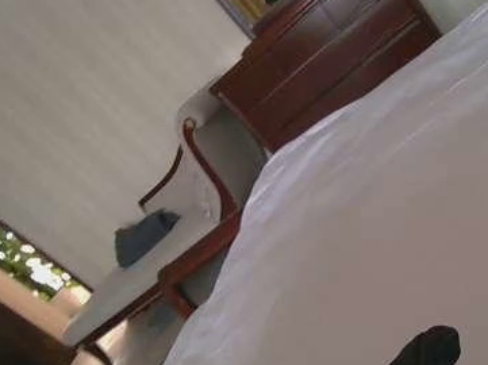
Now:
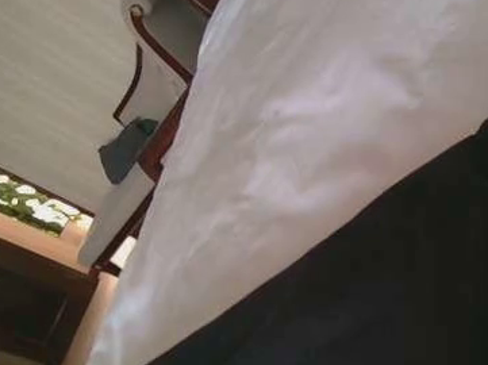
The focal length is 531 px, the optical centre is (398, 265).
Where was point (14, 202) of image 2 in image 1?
[15, 259]
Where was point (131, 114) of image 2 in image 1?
[157, 205]
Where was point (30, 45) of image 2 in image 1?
[80, 127]
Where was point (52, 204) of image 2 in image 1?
[51, 267]
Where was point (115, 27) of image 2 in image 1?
[165, 128]
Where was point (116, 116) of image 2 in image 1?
[142, 204]
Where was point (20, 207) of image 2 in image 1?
[20, 265]
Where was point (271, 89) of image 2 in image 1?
[338, 342]
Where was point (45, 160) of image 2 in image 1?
[60, 230]
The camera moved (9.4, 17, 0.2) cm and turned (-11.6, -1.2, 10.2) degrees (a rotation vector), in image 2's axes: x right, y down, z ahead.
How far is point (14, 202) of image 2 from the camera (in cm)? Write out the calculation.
In image 1: (15, 259)
Lens distortion: too large to triangulate
Depth ≈ 465.6 cm
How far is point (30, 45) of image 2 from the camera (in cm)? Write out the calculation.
In image 1: (80, 127)
Lens distortion: too large to triangulate
Depth ≈ 323.3 cm
